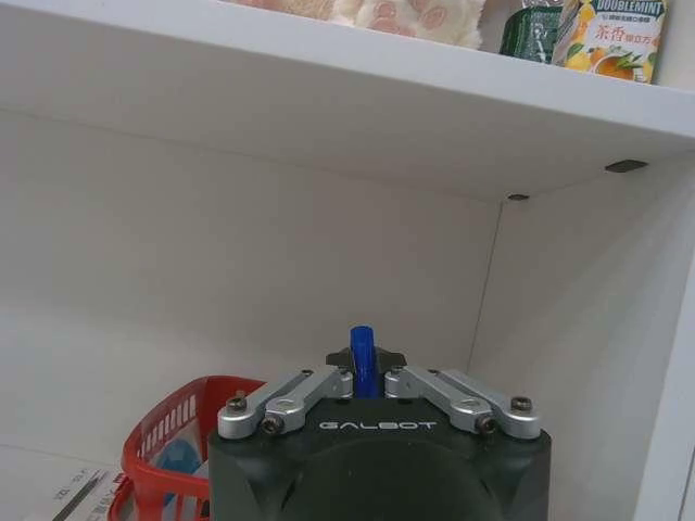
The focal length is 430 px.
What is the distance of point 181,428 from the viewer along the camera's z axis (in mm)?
346

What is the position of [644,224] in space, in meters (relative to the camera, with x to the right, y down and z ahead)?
(0.148, -0.019, 0.207)

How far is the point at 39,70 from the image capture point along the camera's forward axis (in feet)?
0.834

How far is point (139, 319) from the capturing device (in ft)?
1.373

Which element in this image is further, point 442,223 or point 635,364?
point 442,223

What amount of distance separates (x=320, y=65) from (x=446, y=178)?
19.2 centimetres

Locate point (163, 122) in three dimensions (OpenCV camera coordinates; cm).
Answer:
(-13.9, -11.0, 32.9)

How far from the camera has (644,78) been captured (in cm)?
21.3

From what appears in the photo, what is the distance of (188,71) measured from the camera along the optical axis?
8.15 inches

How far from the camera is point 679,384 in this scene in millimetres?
177

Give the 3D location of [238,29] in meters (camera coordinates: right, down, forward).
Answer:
(-0.042, -0.094, 0.169)

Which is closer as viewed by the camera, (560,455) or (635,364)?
(635,364)

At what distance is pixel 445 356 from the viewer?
1.378 ft

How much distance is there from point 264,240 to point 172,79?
0.674ft

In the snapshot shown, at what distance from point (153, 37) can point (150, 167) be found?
262mm

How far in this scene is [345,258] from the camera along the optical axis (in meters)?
0.417

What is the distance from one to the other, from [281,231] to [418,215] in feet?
0.441

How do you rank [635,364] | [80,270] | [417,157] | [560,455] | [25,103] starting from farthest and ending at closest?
1. [80,270]
2. [25,103]
3. [417,157]
4. [560,455]
5. [635,364]

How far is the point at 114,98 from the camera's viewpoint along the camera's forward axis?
0.285 m

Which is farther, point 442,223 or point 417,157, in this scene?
point 442,223

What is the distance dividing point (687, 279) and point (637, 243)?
0.121 ft

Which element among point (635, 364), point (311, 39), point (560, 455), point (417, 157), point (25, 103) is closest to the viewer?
point (311, 39)

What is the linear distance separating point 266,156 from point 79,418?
1.052 feet
